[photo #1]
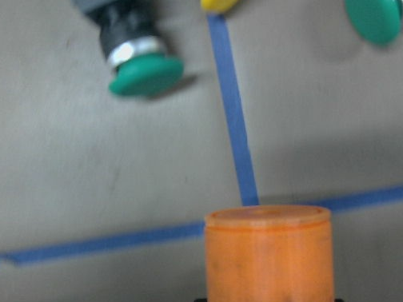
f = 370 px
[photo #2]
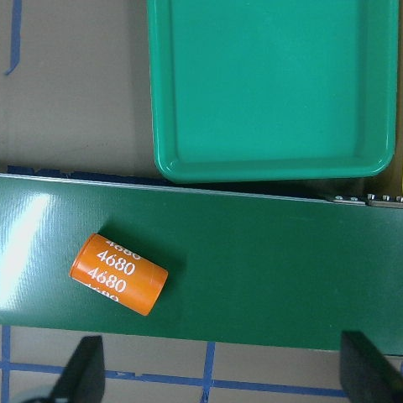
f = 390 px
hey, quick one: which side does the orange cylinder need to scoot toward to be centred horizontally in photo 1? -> left
